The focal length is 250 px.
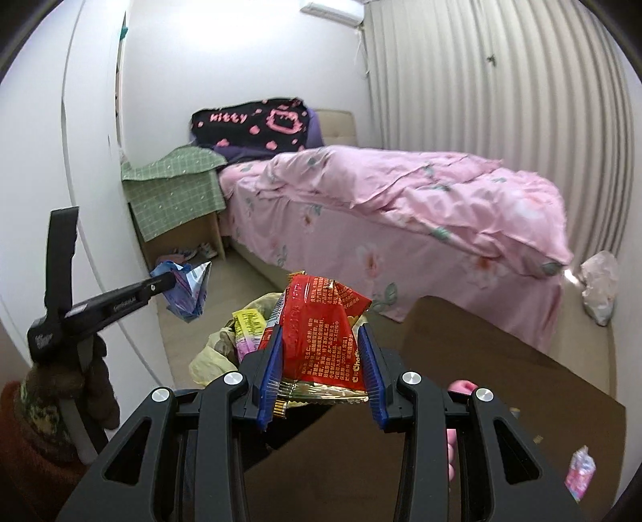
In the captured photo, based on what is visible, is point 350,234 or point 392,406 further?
point 350,234

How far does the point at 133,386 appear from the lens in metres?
0.402

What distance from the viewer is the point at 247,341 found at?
364mm

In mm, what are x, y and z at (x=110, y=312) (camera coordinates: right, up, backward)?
(-161, -32, -136)

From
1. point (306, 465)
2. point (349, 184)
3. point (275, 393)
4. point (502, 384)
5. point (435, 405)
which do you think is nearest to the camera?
point (435, 405)

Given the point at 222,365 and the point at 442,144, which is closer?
the point at 222,365

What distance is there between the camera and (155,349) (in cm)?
76.7

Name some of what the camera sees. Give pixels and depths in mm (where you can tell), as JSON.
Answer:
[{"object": "brown table", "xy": [501, 362], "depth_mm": 286}, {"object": "red snack wrapper", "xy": [322, 325], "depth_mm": 121}, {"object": "crumpled plastic bag", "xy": [599, 285]}, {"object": "yellow bag", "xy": [214, 355], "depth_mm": 338}, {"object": "pink packet", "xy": [580, 471]}]

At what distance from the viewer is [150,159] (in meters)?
1.375

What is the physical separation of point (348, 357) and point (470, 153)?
93.69 inches

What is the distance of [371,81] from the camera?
2.199 meters

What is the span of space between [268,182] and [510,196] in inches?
36.41

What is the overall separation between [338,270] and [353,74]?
99.83 inches

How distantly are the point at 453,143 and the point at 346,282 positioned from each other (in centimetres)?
196.5

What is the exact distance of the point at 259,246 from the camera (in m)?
1.309

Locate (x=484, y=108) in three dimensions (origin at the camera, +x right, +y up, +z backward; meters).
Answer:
(1.405, 1.385, -1.449)

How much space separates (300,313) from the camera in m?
0.124

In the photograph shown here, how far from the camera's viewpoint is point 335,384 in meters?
0.103
